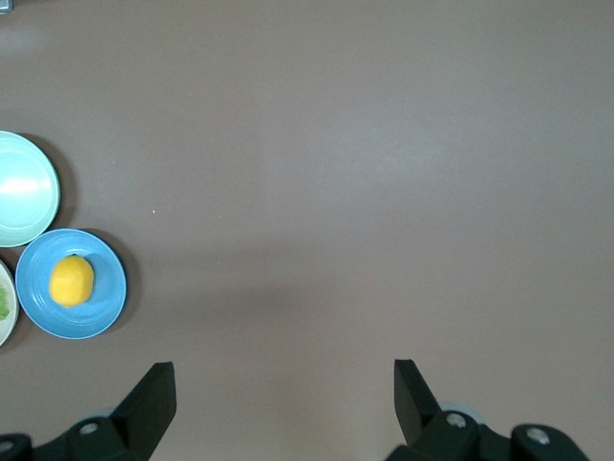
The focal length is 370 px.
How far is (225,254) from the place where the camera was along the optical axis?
0.650m

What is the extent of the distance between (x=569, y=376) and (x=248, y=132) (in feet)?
2.301

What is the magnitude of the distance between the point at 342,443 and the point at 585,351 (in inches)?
18.15

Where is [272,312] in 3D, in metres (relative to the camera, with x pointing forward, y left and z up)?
(0.659, 0.065, -0.143)

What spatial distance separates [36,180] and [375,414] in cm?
73.3

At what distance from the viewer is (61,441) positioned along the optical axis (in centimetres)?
10.0

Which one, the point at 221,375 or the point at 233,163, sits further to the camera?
the point at 221,375

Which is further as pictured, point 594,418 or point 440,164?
point 594,418

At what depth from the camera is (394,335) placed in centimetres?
65.3

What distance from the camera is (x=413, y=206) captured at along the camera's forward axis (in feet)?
2.048

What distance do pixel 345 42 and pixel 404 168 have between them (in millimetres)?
225

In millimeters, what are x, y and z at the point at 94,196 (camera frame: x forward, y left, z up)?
(649, 379, 63)

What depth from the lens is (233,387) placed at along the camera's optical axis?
2.231ft

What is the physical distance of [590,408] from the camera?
0.652 m

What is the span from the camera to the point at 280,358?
0.669 metres

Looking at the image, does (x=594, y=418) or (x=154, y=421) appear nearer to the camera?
(x=154, y=421)

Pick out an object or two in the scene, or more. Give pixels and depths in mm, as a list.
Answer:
- yellow-orange lemon (70, 279): 608 mm
- blue plate (108, 288): 659 mm
- empty mint-green plate (24, 188): 647 mm

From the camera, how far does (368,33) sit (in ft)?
1.951
